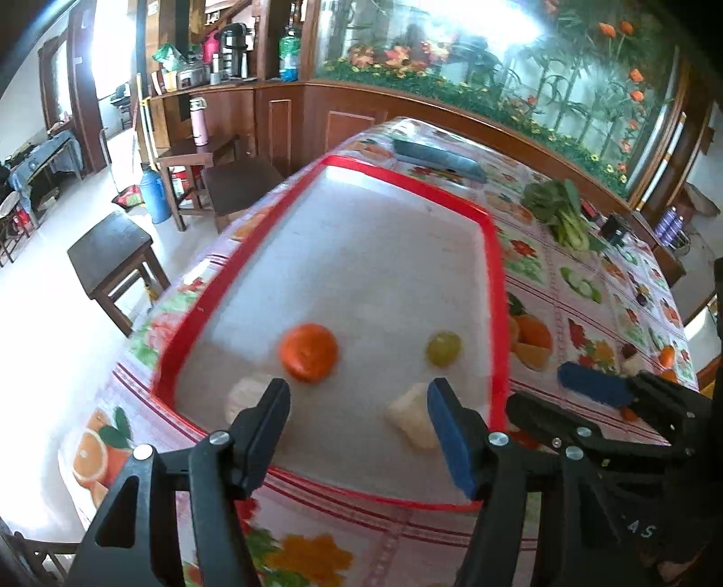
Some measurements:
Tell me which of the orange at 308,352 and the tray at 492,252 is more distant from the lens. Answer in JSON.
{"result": "tray"}
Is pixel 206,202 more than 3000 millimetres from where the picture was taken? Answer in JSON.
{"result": false}
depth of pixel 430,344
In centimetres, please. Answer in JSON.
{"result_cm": 18.2}
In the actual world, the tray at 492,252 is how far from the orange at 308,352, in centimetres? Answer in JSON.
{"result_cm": 20.3}
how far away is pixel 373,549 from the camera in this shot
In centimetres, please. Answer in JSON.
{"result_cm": 11.4}
